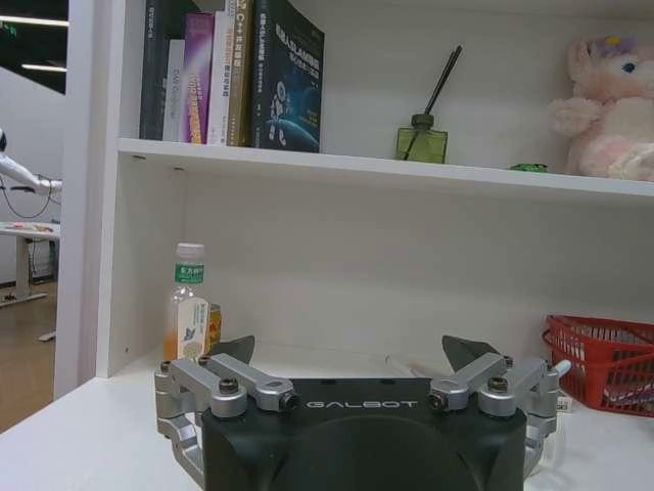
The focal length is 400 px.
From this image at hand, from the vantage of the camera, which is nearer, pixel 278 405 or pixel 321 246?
pixel 278 405

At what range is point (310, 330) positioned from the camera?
0.789 metres

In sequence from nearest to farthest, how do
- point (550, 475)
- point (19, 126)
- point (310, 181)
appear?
point (550, 475) → point (310, 181) → point (19, 126)

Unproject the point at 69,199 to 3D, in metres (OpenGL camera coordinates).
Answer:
(-0.513, 0.104, -0.790)

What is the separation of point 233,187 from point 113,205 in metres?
0.257

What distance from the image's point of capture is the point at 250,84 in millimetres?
581

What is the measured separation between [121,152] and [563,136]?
2.444 ft

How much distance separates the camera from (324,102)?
0.749 metres

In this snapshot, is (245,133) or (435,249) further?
(435,249)

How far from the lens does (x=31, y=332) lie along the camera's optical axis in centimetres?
281.9

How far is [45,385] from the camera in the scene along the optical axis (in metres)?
2.089

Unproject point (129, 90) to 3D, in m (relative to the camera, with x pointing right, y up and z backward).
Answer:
(-0.280, 0.226, -0.558)

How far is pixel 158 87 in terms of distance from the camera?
0.602 meters

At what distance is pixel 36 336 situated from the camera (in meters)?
2.784

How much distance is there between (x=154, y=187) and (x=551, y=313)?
749 millimetres

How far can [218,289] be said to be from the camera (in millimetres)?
793

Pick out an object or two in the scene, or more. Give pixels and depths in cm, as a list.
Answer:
- green label (189, 274): 57.7 cm

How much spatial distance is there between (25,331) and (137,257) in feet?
9.643
